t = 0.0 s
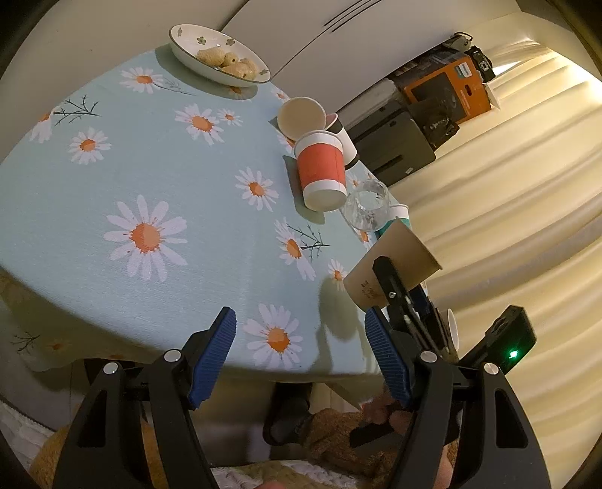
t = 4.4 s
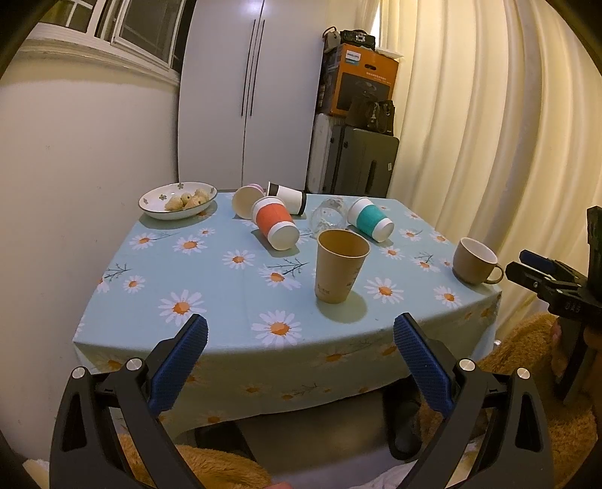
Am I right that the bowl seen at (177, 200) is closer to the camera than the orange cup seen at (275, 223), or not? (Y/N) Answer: N
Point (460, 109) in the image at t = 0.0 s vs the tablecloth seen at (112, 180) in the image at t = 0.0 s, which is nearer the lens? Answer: the tablecloth seen at (112, 180) in the image at t = 0.0 s
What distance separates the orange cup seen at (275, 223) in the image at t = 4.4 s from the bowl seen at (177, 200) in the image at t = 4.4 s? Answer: about 26.7cm
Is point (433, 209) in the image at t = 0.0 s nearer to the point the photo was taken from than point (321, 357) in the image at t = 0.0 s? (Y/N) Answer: N
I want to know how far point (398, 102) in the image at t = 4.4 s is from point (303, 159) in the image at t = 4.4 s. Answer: about 85.4cm
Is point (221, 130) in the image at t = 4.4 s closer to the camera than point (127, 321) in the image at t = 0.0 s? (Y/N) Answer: N
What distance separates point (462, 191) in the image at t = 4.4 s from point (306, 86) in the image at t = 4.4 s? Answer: about 127.7cm
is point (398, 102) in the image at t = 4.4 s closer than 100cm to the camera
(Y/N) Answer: N
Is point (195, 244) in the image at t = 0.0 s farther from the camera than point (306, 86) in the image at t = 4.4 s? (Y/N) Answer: N
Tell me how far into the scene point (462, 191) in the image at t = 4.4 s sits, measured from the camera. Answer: about 93.8cm
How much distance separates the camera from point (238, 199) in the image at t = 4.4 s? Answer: about 48.5cm
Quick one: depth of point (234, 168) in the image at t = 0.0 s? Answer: about 23.1cm
